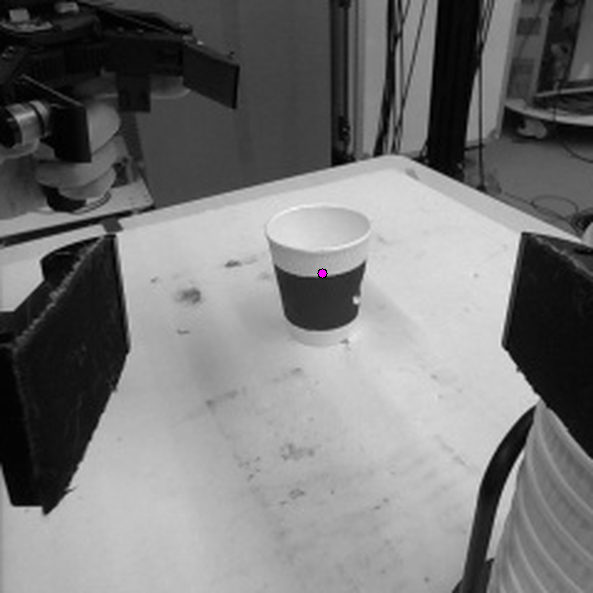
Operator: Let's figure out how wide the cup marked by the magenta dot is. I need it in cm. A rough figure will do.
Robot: 7
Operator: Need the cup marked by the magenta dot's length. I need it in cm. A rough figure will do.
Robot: 11
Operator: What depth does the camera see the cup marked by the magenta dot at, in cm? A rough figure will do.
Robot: 38
